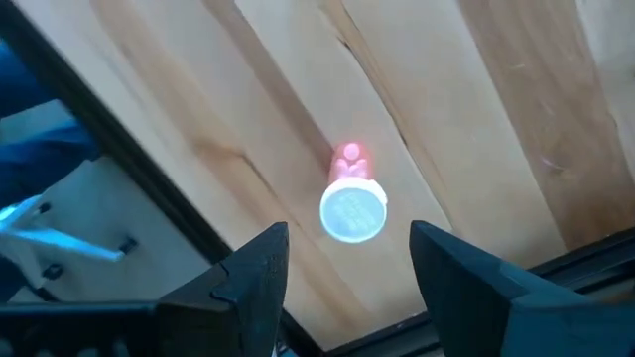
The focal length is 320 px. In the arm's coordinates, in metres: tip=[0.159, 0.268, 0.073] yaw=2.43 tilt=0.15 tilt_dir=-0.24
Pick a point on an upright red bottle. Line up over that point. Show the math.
Upright red bottle: pixel (352, 206)
Spot straight below the gripper: (357, 201)
Offset right in the image ≈ -0.002 m
Offset up in the image ≈ -0.003 m
Image right, in the arm's axes = (cos(yaw), sin(yaw)) = (cos(2.43), sin(2.43)) = (-0.757, 0.653)
Image up, in the arm's axes = (-sin(yaw), cos(yaw)) = (-0.653, -0.757)
Move = offset right * image right + offset up * image up = -0.002 * (-0.757, 0.653) + (-0.003) * (-0.653, -0.757) = (0.003, 0.001) m
New position = tip + move = (0.159, 0.268) + (0.003, 0.001) = (0.162, 0.269) m
Distance to move = sqrt(0.003^2 + 0.001^2) = 0.003 m
Lined up already (within 0.02 m)? 0.003 < 0.02, so yes
